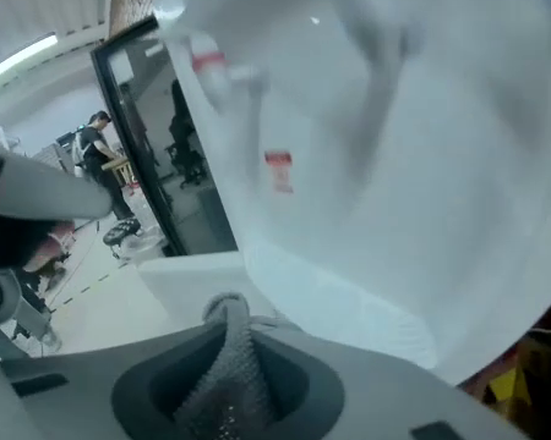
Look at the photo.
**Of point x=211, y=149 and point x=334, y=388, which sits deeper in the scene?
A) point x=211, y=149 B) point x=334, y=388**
A)

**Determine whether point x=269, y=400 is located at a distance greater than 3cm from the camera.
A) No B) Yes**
B)

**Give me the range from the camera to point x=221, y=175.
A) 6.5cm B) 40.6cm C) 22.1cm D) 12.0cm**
C)

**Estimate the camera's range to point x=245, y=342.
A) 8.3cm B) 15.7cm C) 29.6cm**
A)

